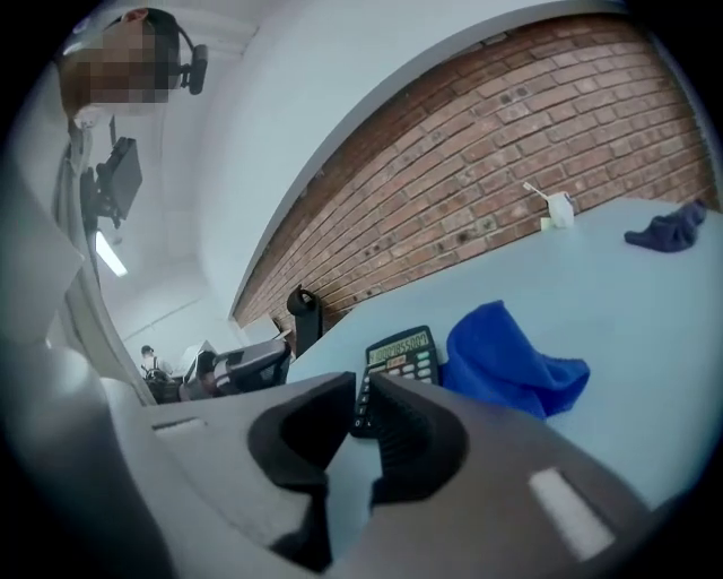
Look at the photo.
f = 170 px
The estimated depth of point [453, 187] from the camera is 50.9 cm.
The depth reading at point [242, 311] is 243.4 cm.
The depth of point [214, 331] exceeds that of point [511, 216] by 218.0 cm.
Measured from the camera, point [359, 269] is 87.2 cm away.
